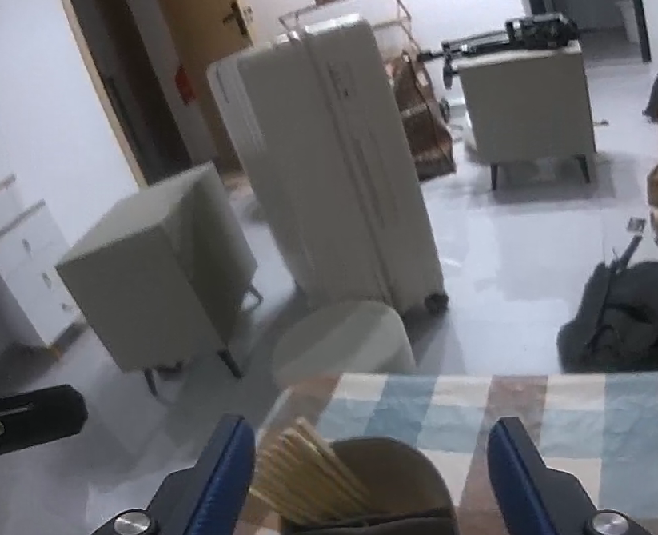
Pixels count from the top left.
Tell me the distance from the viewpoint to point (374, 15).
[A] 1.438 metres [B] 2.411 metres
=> B
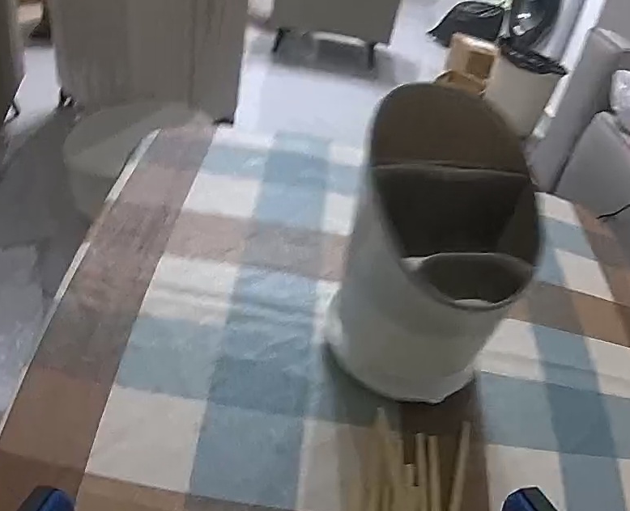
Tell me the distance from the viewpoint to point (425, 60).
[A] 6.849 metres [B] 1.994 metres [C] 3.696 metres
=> B
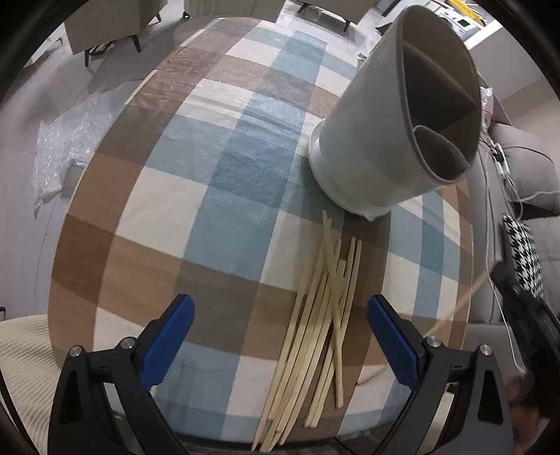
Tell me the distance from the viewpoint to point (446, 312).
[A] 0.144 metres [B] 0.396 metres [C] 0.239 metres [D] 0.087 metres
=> C
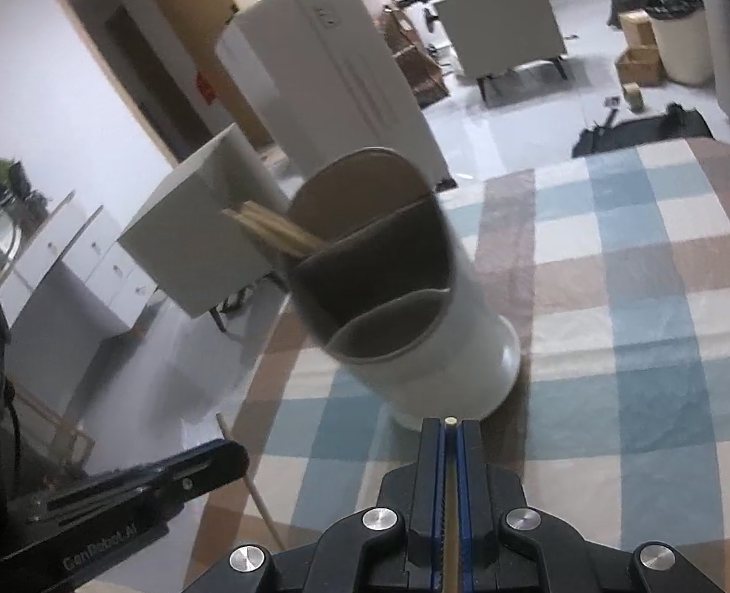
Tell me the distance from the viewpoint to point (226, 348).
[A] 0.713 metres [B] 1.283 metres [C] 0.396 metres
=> B
